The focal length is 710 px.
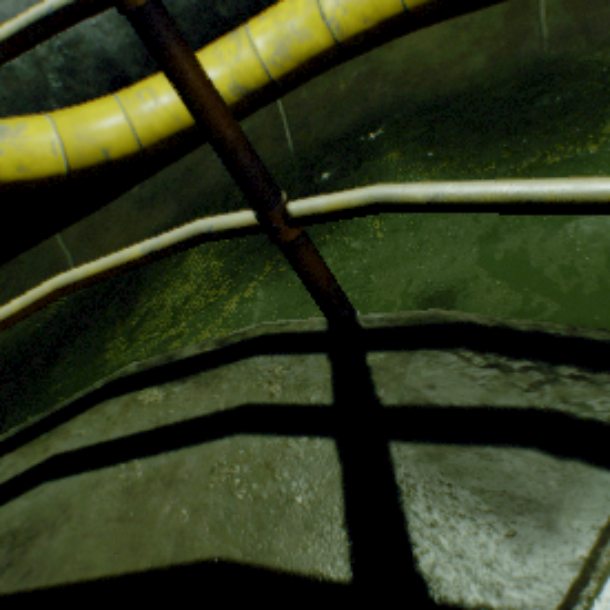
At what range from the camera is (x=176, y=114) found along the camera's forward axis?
4310 millimetres

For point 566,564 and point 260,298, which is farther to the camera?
point 260,298

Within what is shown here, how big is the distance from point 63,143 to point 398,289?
223 cm

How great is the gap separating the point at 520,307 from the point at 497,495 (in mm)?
1796

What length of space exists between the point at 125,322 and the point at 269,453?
2.77m

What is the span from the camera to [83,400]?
1.71 m

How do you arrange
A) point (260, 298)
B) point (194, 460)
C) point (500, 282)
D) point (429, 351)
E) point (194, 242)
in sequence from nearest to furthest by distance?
1. point (429, 351)
2. point (194, 460)
3. point (194, 242)
4. point (500, 282)
5. point (260, 298)

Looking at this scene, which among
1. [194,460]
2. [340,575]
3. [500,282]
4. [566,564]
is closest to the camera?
[566,564]

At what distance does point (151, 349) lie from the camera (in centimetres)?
380

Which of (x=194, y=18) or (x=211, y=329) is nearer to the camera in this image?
(x=211, y=329)

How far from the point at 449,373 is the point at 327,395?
9.2 inches

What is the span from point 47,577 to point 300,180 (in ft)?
9.82

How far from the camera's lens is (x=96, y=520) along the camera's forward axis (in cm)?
136

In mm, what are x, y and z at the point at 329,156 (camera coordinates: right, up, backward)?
(143, 838, -4020)

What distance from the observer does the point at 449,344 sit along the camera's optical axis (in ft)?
4.03

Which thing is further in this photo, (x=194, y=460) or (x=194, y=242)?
(x=194, y=242)

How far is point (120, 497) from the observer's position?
1.37 meters

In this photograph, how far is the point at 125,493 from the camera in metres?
1.37

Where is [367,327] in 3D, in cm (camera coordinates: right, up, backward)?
(12, -4, -138)

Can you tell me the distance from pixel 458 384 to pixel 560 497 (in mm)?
277

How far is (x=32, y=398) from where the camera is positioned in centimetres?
377

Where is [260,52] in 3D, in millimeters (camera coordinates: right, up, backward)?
(-255, 1481, -4195)

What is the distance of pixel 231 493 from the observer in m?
1.23
